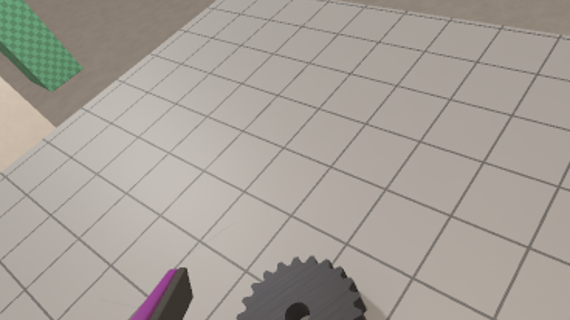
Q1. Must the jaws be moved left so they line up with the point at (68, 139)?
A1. yes

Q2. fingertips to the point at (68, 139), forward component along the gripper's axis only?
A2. It's 5.9 inches.

